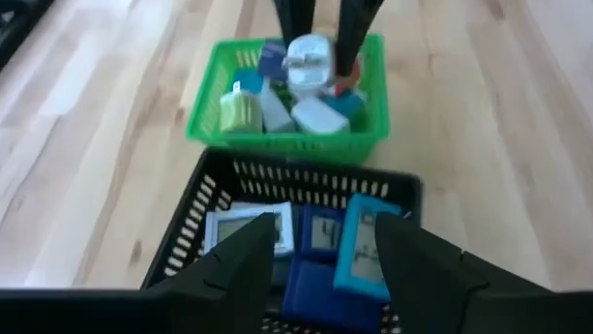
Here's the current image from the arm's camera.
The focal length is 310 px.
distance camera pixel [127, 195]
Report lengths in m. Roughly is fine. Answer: 0.29 metres.
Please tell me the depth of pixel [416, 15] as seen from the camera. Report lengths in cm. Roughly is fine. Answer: I'd say 36 centimetres.
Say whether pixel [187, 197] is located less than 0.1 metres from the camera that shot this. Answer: No.
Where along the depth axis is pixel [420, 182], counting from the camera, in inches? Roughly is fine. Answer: Depth: 8 inches.
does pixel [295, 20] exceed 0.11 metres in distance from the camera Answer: Yes.
